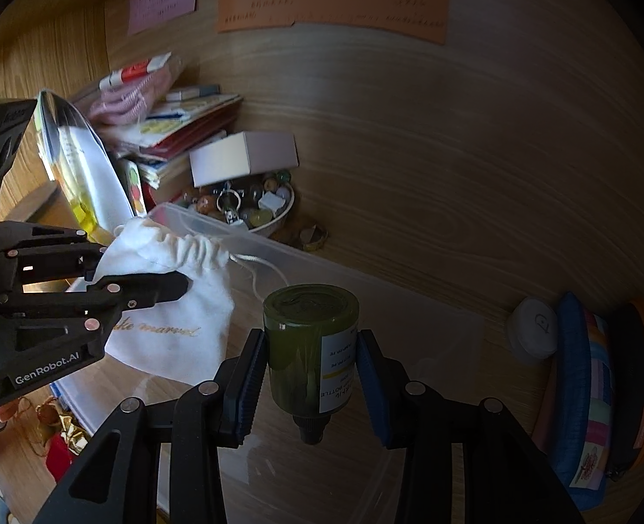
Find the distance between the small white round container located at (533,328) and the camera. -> Roughly 18.8 cm from the viewpoint.
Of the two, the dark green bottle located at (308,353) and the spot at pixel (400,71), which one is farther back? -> I'd go with the spot at pixel (400,71).
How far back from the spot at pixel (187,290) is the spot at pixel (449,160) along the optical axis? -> 4.2 cm more distance.
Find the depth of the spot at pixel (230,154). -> I'd say 18.8 cm.
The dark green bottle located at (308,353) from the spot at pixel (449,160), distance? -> That's roughly 18.1 cm.
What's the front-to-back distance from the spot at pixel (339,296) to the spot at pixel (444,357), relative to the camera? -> The spot at pixel (444,357) sits 4.6 cm further back.
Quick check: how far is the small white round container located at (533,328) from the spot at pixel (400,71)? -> Best guess: 24.7 cm.
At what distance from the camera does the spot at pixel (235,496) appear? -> Roughly 11.7 cm.
